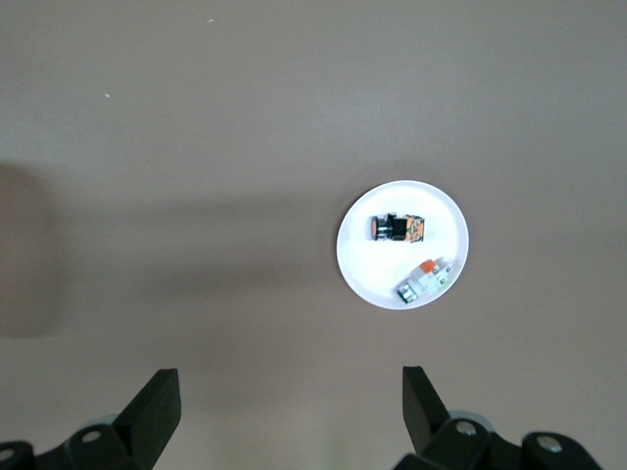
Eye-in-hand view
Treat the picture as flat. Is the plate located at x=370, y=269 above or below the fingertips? Above.
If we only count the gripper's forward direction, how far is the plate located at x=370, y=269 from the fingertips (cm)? Approx. 38.2 cm.
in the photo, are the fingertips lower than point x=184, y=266 Yes.
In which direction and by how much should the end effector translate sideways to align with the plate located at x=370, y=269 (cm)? Right by 9.4 cm.
